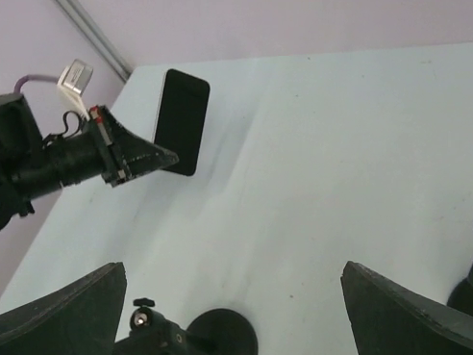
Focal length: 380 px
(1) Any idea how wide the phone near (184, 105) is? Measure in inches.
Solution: I'd estimate 2.6 inches.
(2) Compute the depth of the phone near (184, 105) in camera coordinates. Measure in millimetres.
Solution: 540 millimetres.
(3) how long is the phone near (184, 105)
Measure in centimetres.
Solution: It's 14.0 centimetres long.
